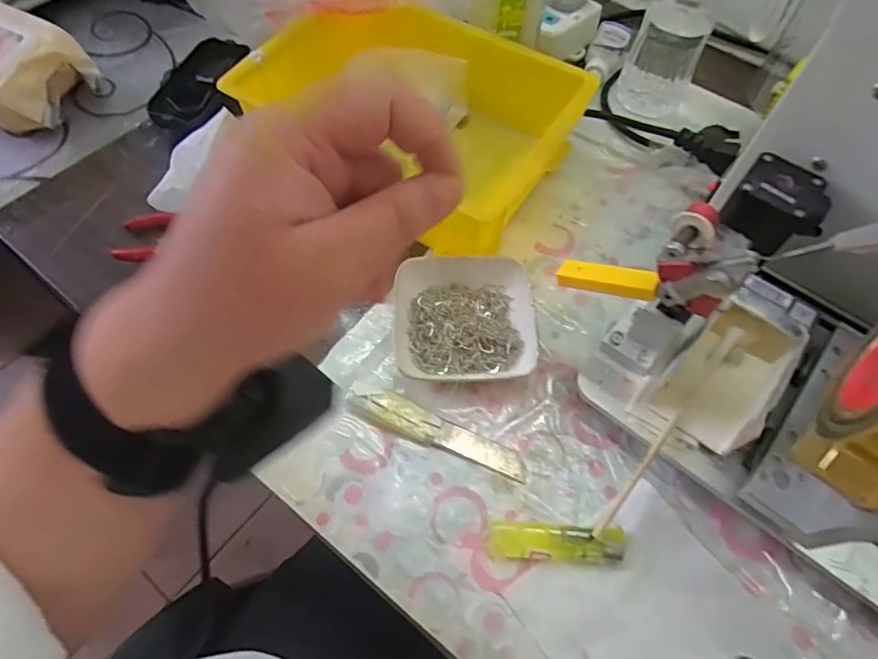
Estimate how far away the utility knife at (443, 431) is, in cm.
34.3
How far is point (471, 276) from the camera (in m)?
0.37
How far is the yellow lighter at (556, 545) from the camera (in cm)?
31.2
